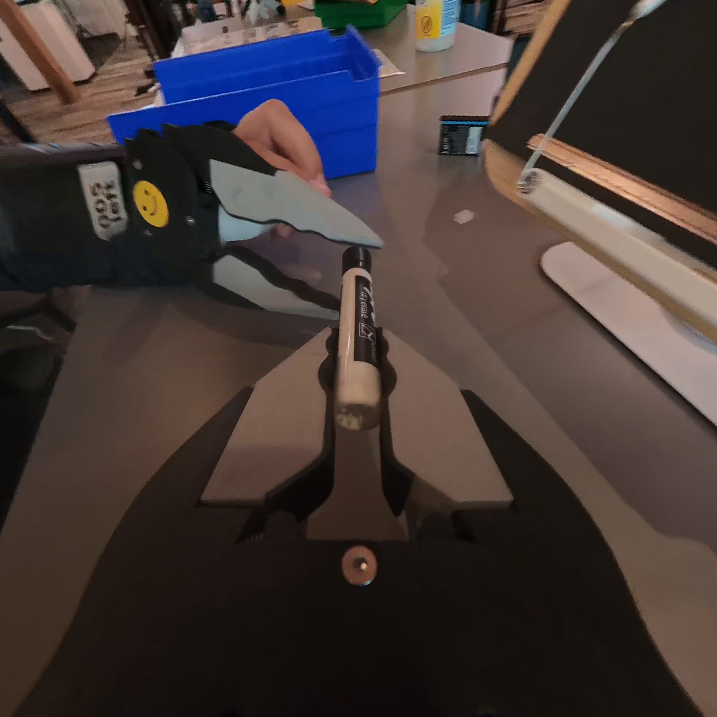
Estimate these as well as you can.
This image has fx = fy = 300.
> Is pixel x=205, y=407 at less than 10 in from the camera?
yes
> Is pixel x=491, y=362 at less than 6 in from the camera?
no
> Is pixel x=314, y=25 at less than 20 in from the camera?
no
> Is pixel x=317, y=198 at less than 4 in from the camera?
no
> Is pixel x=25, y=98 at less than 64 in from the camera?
no
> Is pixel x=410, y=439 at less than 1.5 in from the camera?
no
